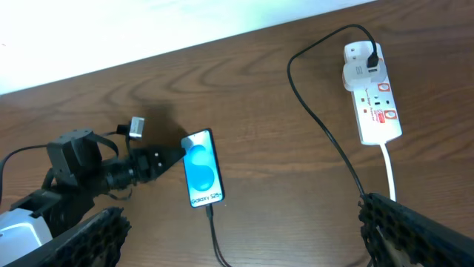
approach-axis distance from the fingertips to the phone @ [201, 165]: 373 mm
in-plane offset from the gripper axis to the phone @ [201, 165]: left: 74 mm / down: 211 mm
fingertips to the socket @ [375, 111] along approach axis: 338 mm
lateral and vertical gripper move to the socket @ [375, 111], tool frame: right: 253 mm / down: 74 mm
